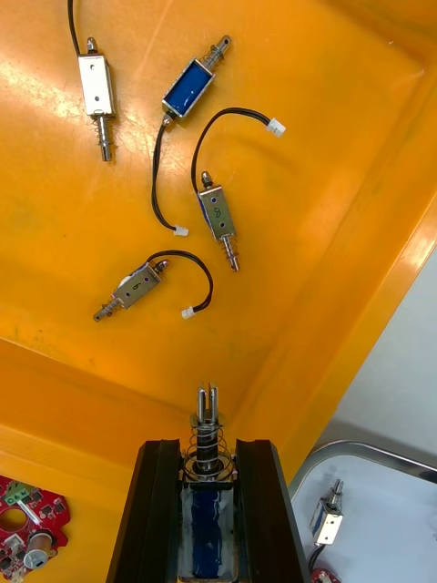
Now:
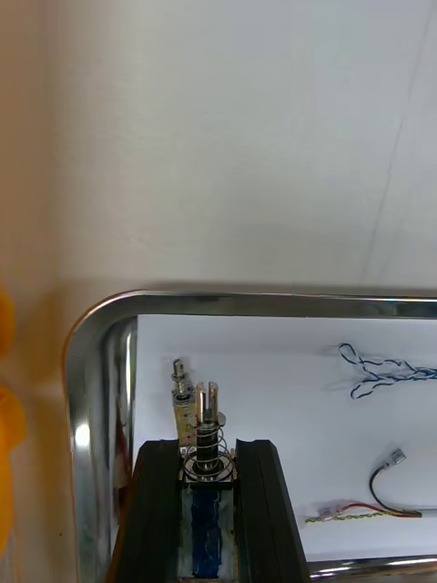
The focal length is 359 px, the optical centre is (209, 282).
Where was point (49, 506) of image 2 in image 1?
hidden
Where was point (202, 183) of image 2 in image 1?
[402, 375]
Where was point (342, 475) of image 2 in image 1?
out of view
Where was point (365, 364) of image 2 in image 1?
out of view
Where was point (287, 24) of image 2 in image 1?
out of view
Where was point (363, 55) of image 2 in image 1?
out of view
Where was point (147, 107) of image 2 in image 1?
[394, 324]
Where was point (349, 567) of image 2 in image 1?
out of view
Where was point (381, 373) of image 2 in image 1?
out of view
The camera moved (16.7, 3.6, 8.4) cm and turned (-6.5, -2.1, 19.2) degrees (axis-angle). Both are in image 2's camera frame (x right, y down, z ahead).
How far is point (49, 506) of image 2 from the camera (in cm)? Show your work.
In image 1: hidden, so can't triangulate
Depth by eye ≈ 22.7 cm
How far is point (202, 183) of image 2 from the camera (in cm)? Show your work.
In image 1: (402, 375)
Lens distortion: small
With the camera's turn undone = (402, 375) rotated by (6.5, 2.1, -19.2) degrees = (430, 264)
Parallax in x = 430 - 202 = 228 px
Pixels from centre = 430 - 209 = 221 px
Depth = (focal length · move right - pixels from centre · move ahead) / parallax = (359 · 16.7 - 221 · 8.4) / 228 = (5995.3 - 1856.4) / 228 = 4138.9 / 228 = 18.2 cm
